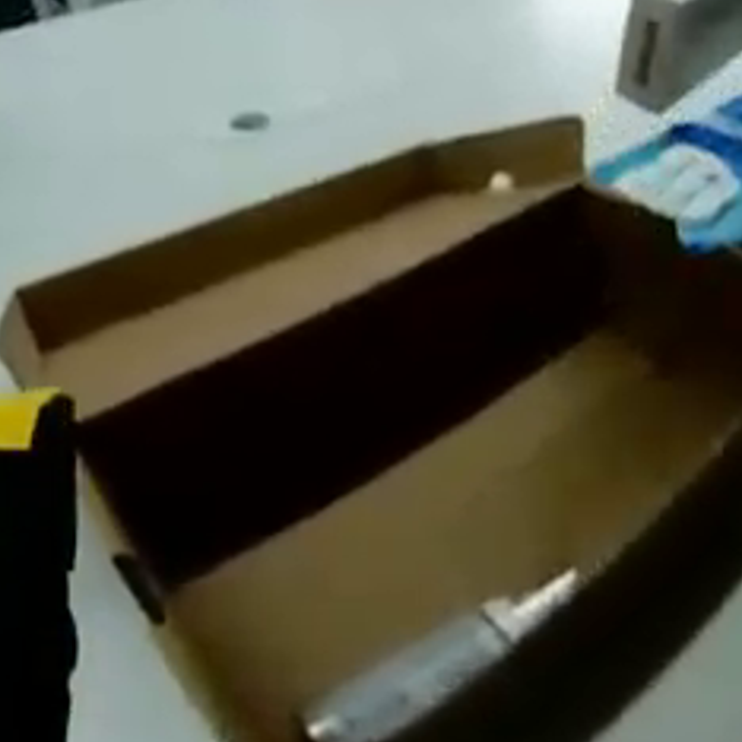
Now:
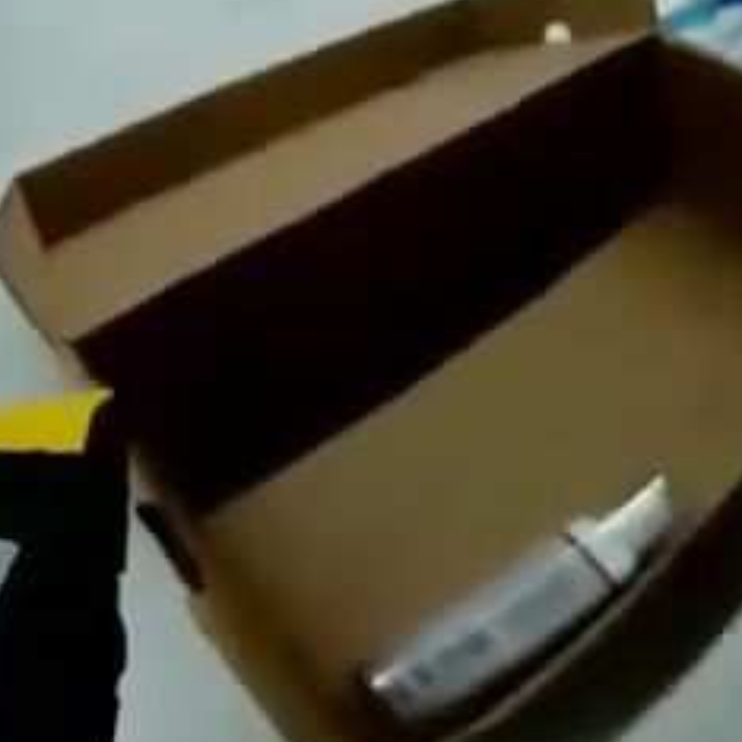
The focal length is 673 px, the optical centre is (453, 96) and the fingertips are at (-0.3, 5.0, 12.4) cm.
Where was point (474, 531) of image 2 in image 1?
[405, 610]
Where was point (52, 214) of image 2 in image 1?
[47, 324]
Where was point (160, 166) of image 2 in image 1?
[147, 288]
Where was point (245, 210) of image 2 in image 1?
[222, 329]
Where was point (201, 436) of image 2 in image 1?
[176, 519]
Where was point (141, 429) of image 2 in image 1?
[123, 508]
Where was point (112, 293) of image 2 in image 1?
[101, 392]
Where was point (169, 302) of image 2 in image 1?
[151, 402]
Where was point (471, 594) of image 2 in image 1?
[398, 655]
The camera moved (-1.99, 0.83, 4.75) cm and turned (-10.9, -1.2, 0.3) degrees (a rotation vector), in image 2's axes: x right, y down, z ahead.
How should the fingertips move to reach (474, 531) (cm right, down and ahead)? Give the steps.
In image 1: (405, 610)
Lens distortion: too large to triangulate
Depth by eye ≈ 20.5 cm
Right of the camera ≈ 0.7 cm
Down from the camera ≈ 15.6 cm
Offset = (right, down, depth) − fingertips = (0.7, 15.6, 20.5) − (-0.3, 5.0, 12.4) = (1.0, 10.6, 8.1) cm
Between the fingers? no
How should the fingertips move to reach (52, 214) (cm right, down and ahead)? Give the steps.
In image 1: (47, 324)
Lens distortion: too large to triangulate
Depth by eye ≈ 29.3 cm
Right of the camera ≈ -20.3 cm
Down from the camera ≈ 6.0 cm
Offset = (right, down, depth) − fingertips = (-20.3, 6.0, 29.3) − (-0.3, 5.0, 12.4) = (-20.0, 1.0, 16.9) cm
Between the fingers? no
